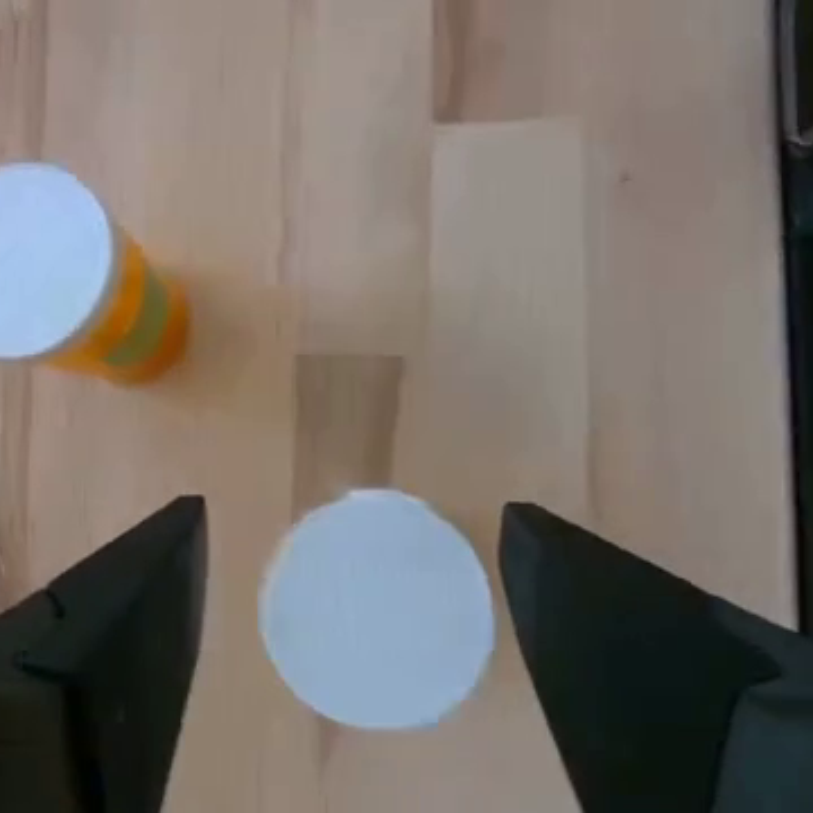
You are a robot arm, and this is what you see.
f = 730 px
- Left or right of the gripper: the pill bottle near 50,294?
- left
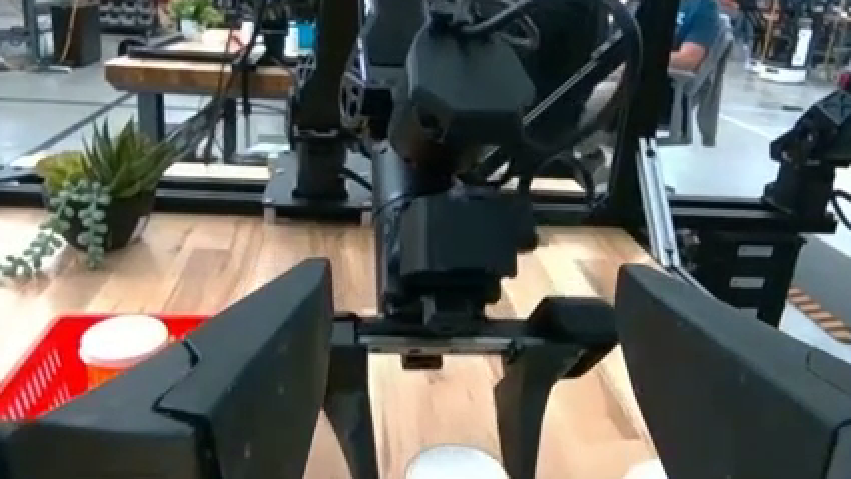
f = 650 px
- Left or right of the gripper: the basket near 45,381?
- left
